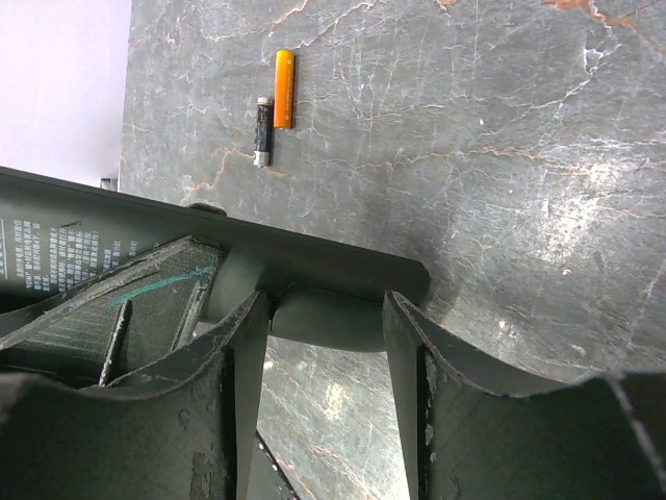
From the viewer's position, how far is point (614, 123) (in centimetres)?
12.3

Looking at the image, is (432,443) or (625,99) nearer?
(432,443)

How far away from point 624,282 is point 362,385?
0.430ft

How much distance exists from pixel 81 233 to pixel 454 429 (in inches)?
4.67

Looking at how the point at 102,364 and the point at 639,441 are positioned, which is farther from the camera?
the point at 102,364

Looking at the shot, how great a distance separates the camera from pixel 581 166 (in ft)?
0.43

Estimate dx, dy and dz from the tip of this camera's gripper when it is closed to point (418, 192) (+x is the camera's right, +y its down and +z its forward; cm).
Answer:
(4.1, -4.4, 2.9)

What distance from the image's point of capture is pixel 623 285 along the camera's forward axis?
0.406ft

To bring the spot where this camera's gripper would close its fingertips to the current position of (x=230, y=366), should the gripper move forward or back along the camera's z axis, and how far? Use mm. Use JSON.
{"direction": "back", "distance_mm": 60}

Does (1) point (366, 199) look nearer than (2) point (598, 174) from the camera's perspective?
No

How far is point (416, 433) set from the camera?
9.5 cm

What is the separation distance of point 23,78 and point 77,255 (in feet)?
1.59

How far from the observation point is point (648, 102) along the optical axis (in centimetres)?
11.6

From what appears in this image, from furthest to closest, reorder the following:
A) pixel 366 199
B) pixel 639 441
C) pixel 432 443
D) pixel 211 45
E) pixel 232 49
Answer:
pixel 211 45 > pixel 232 49 > pixel 366 199 > pixel 432 443 > pixel 639 441

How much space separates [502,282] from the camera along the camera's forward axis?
153mm

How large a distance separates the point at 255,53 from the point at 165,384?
25.2 cm

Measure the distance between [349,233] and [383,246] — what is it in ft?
0.08

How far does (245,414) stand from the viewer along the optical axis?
0.338 ft

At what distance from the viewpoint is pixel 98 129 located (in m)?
0.54

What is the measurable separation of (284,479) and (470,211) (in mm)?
224

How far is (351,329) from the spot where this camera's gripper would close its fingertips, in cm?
1.7

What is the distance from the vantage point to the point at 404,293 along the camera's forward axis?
0.16m

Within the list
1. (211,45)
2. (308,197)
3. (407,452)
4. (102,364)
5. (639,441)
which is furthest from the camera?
(211,45)

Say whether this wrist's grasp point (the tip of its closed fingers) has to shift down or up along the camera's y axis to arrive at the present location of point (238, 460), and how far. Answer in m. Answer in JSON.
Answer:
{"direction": "down", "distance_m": 0.031}

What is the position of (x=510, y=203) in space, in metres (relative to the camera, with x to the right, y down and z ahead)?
(0.066, -0.017, 0.148)

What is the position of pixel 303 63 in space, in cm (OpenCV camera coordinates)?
(-1.6, -10.7, 23.2)

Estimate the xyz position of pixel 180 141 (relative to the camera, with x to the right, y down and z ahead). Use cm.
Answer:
(-13.8, -10.0, 37.1)
